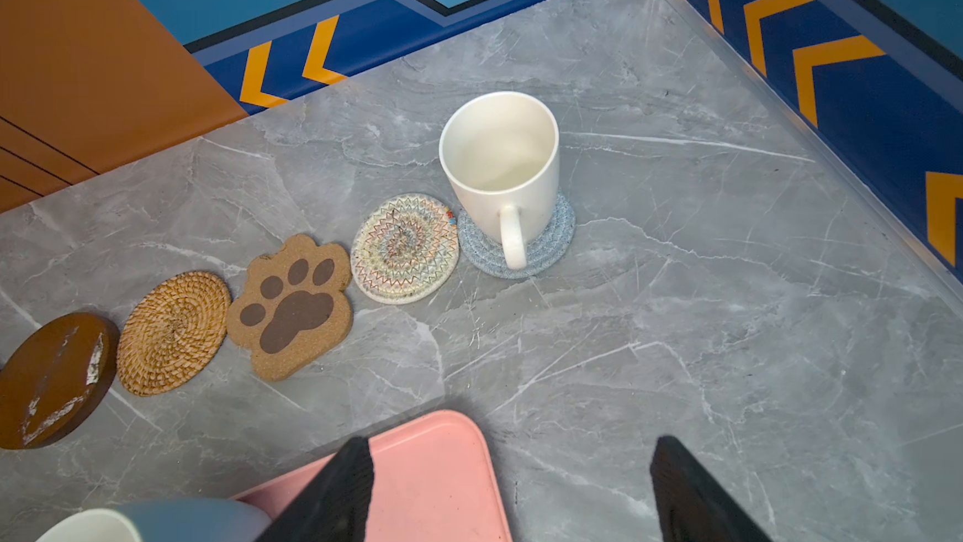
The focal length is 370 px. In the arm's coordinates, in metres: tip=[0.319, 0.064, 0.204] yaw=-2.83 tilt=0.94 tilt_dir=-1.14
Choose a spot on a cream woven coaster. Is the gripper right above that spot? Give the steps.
Cream woven coaster: at (404, 250)
Spot straight below the gripper: (556, 447)
Gap right in the image ≈ -0.132 m
Gap up in the image ≈ 0.152 m
Image right, in the arm's axes = (cos(yaw), sin(yaw)) = (cos(-2.83), sin(-2.83)) = (-0.952, -0.307)
Image up, in the arm's axes = (-sin(yaw), cos(yaw)) = (0.307, -0.952)
Move = gap right * image right + gap up * image up = -0.132 * (-0.952, -0.307) + 0.152 * (0.307, -0.952) = (0.172, -0.104) m
Goal = tip + move = (0.319, 0.064) + (0.172, -0.104) = (0.491, -0.040) m
Distance to move = sqrt(0.172^2 + (-0.104)^2) = 0.201 m
Lined up (within 0.02 m)? 0.201 >= 0.02, so no
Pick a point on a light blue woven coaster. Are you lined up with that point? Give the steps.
Light blue woven coaster: at (551, 250)
Spot straight below the gripper: (556, 447)
Gap right in the image ≈ 0.003 m
Gap up in the image ≈ 0.143 m
Image right, in the arm's axes = (cos(yaw), sin(yaw)) = (cos(-2.83), sin(-2.83)) = (-0.952, -0.307)
Image up, in the arm's axes = (-sin(yaw), cos(yaw)) = (0.307, -0.952)
Move = gap right * image right + gap up * image up = 0.003 * (-0.952, -0.307) + 0.143 * (0.307, -0.952) = (0.041, -0.137) m
Goal = tip + move = (0.319, 0.064) + (0.041, -0.137) = (0.360, -0.073) m
Distance to move = sqrt(0.041^2 + (-0.137)^2) = 0.143 m
Lined up (within 0.02 m)? 0.143 >= 0.02, so no
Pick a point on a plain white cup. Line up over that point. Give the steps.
Plain white cup: at (505, 163)
Spot straight below the gripper: (556, 447)
Gap right in the image ≈ -0.029 m
Gap up in the image ≈ 0.195 m
Image right, in the arm's axes = (cos(yaw), sin(yaw)) = (cos(-2.83), sin(-2.83)) = (-0.952, -0.307)
Image up, in the arm's axes = (-sin(yaw), cos(yaw)) = (0.307, -0.952)
Move = gap right * image right + gap up * image up = -0.029 * (-0.952, -0.307) + 0.195 * (0.307, -0.952) = (0.087, -0.177) m
Goal = tip + move = (0.319, 0.064) + (0.087, -0.177) = (0.406, -0.113) m
Distance to move = sqrt(0.087^2 + (-0.177)^2) = 0.197 m
Lined up before moving (within 0.02 m)? 0.197 >= 0.02, so no
